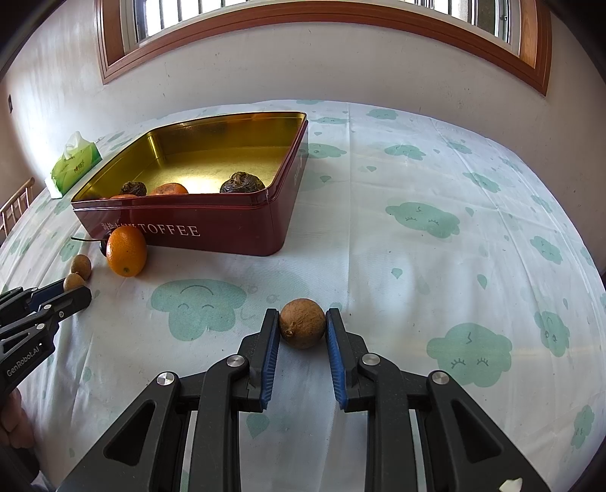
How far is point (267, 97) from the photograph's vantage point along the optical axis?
1.764 feet

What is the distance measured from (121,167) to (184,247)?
0.189 metres

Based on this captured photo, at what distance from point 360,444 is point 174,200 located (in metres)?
0.175

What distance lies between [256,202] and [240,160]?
6.25 inches

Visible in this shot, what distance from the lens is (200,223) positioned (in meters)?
0.143

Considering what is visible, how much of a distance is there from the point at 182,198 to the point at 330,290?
0.109 m

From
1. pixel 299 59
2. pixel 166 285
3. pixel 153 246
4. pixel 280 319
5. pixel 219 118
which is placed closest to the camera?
pixel 280 319

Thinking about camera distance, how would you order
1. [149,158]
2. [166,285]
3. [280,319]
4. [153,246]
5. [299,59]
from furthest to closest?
[299,59], [149,158], [153,246], [166,285], [280,319]

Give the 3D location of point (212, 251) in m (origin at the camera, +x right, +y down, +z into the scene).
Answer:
(-0.066, -0.004, 0.165)

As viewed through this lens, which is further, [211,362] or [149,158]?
[149,158]

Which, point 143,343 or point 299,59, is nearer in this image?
point 143,343

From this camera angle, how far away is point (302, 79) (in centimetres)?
48.5

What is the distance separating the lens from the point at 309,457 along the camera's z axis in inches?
3.19

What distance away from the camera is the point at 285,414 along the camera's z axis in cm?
9.6

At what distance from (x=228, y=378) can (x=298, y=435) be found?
0.188ft

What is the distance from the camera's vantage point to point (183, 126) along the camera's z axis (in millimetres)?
253

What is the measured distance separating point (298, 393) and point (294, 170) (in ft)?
0.509

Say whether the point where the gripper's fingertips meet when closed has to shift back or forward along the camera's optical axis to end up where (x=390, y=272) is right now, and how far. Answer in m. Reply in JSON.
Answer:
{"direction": "forward", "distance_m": 0.020}

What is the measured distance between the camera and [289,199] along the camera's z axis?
17.1 cm

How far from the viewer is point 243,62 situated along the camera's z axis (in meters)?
0.460

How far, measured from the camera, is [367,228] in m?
0.177

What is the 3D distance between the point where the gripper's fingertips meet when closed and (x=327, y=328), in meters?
0.022

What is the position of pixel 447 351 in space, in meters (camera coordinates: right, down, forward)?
(0.088, 0.056, 0.112)

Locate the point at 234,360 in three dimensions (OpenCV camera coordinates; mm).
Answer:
(-24, 37, 75)

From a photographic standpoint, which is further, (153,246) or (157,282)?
(153,246)

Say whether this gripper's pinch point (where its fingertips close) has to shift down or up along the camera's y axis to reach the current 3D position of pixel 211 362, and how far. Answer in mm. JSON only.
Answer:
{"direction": "down", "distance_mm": 22}

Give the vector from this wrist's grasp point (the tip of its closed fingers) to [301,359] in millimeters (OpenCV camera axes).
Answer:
(-1, 18, -14)
